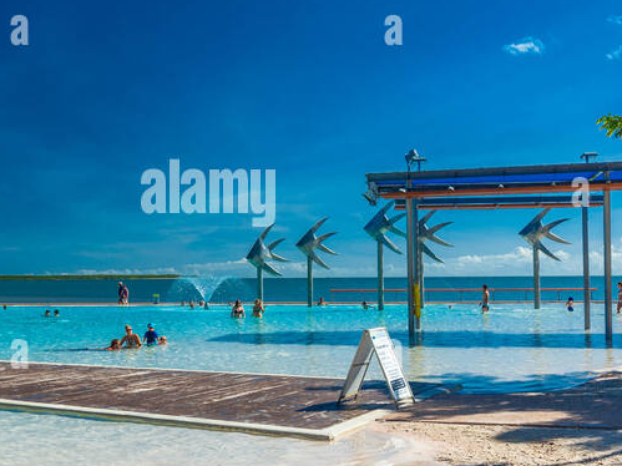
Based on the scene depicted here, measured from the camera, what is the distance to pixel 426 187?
87.1 feet

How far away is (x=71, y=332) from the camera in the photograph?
114 feet

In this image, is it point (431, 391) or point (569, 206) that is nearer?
point (431, 391)

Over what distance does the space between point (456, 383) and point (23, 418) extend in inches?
339

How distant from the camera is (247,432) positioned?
11.2 metres

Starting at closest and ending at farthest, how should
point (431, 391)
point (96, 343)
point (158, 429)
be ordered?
point (158, 429), point (431, 391), point (96, 343)

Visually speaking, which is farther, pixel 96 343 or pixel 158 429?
pixel 96 343

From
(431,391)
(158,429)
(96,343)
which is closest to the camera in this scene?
(158,429)

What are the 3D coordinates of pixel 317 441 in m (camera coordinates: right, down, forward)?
(0.04, 2.90, 10.64)

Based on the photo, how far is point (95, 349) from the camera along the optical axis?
2584 centimetres

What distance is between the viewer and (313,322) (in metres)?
41.0

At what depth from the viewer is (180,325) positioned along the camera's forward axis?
39.8 metres

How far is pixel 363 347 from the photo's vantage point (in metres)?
13.0

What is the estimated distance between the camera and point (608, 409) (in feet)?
41.0

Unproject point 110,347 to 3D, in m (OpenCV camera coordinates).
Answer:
(-6.97, 3.93, 25.51)

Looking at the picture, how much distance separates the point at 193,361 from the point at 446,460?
13314 mm

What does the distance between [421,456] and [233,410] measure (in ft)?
13.0

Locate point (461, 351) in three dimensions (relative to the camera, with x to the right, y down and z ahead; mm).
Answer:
(4430, 3632, 23933)

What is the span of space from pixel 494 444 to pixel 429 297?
6602 centimetres

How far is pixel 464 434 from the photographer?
35.4ft

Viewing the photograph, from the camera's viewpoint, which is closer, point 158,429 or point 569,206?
point 158,429

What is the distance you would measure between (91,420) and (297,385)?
4479 millimetres

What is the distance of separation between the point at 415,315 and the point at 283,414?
15.7 metres
